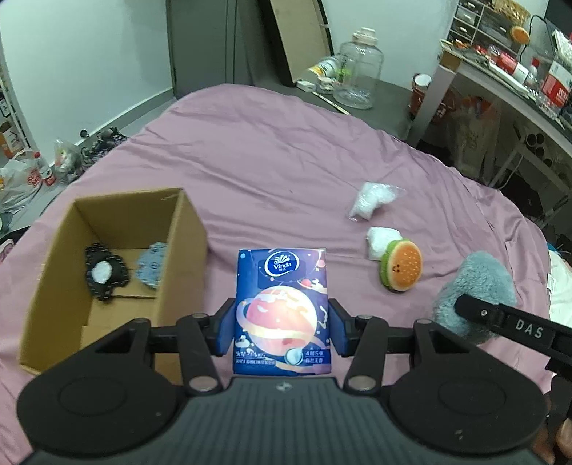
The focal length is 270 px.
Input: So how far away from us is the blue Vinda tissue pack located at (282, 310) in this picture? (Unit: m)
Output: 0.128 m, roughly.
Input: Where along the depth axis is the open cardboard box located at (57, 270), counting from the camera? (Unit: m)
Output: Estimated at 0.211 m.
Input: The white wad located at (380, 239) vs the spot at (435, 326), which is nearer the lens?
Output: Should be the spot at (435, 326).
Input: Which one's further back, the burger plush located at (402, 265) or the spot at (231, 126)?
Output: The spot at (231, 126), I'd say.
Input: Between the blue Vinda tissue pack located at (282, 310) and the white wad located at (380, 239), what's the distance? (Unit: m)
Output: approx 0.221 m
